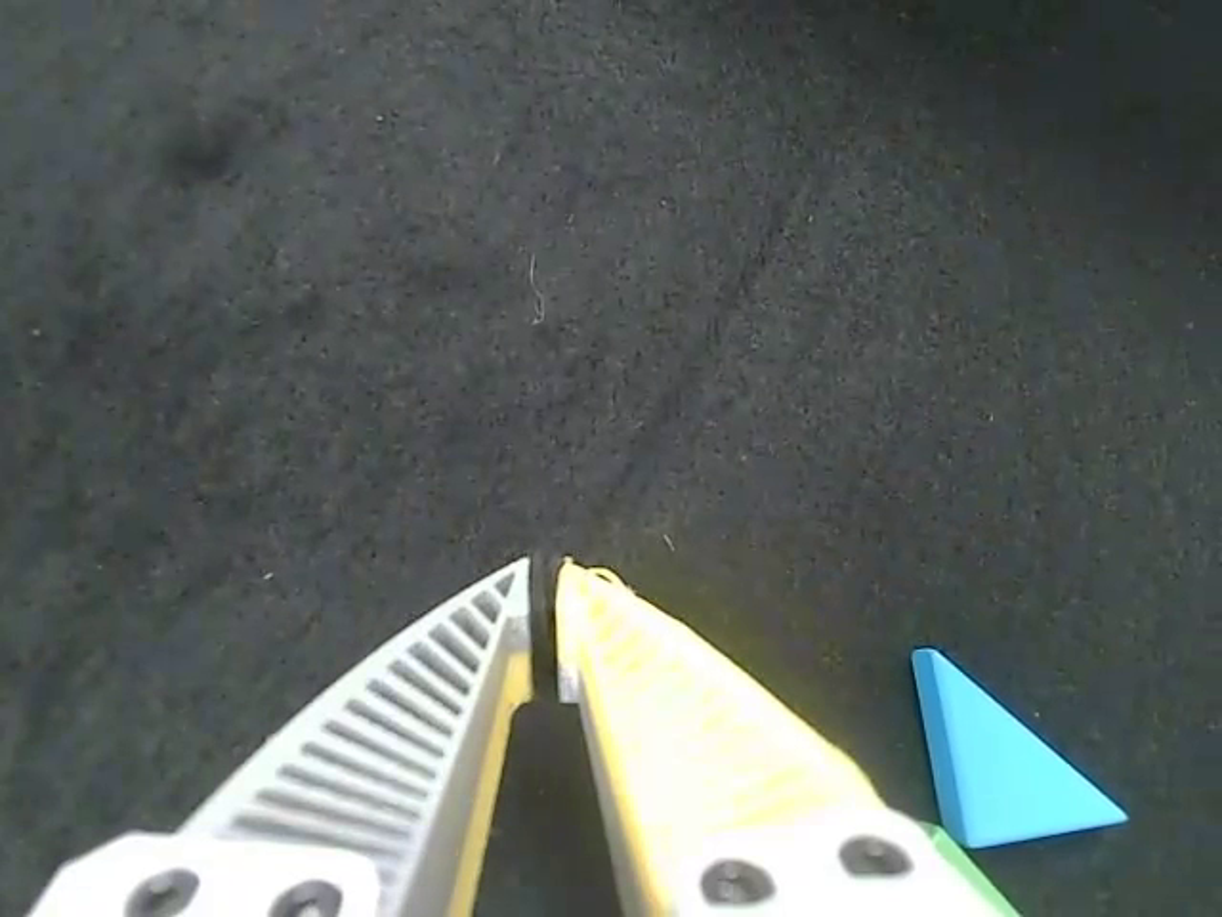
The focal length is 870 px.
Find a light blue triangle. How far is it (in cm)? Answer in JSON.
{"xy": [995, 767], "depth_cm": 15.1}
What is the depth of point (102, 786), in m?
0.132
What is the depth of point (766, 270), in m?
0.179
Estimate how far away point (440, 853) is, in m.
0.083
